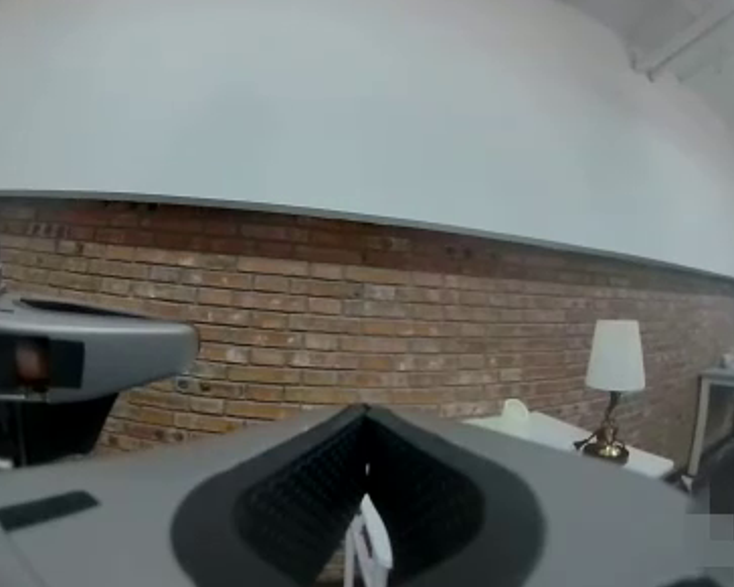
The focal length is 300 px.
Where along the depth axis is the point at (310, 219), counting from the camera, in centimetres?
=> 99.1 centimetres
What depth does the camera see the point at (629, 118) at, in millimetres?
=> 1214 millimetres
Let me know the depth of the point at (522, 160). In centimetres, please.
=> 102.0 centimetres
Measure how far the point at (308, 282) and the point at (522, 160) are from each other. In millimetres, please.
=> 916 millimetres
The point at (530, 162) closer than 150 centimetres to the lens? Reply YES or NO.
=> YES
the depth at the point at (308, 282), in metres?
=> 0.979 metres
